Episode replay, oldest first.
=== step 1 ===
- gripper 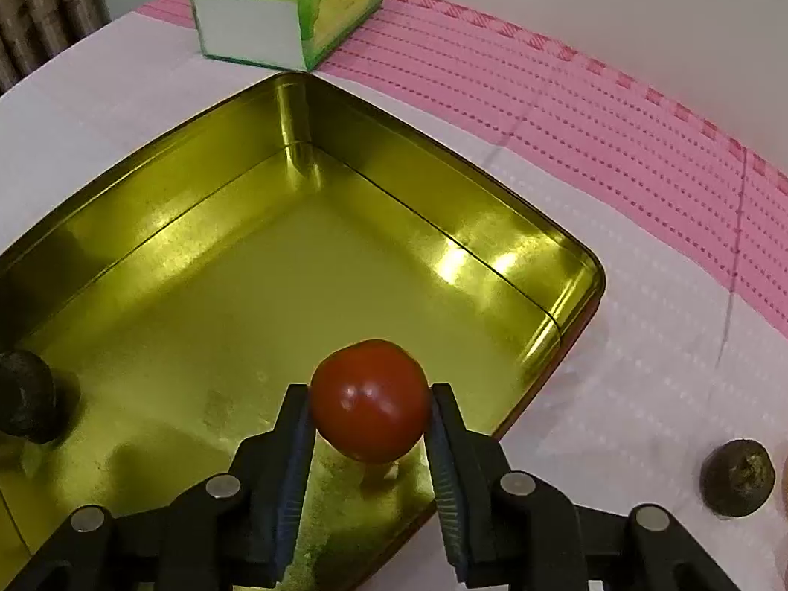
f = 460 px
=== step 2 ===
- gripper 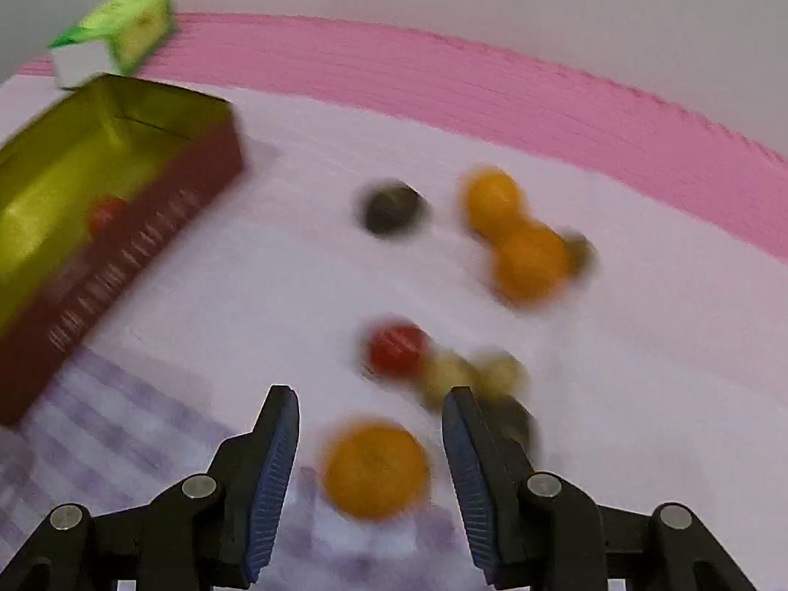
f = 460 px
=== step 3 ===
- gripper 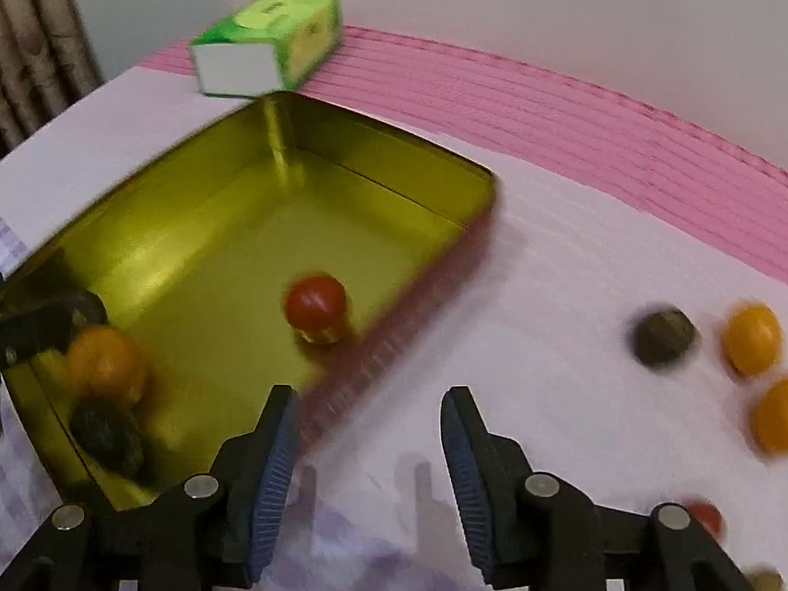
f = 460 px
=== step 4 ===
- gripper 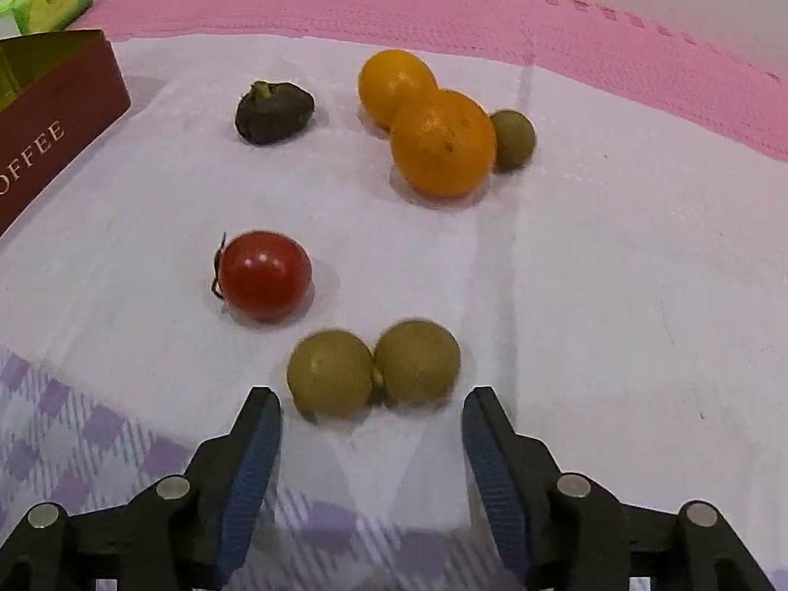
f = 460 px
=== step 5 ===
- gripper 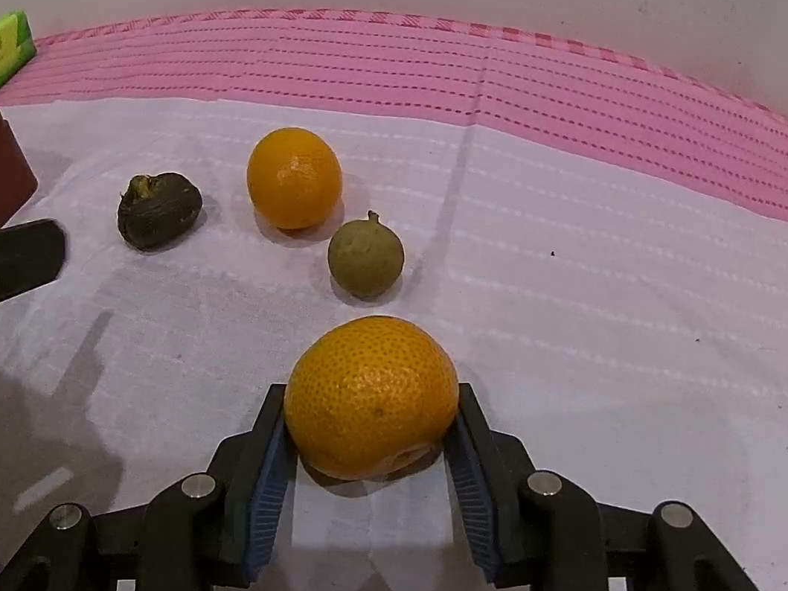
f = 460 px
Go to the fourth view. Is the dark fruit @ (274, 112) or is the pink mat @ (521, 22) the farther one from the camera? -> the pink mat
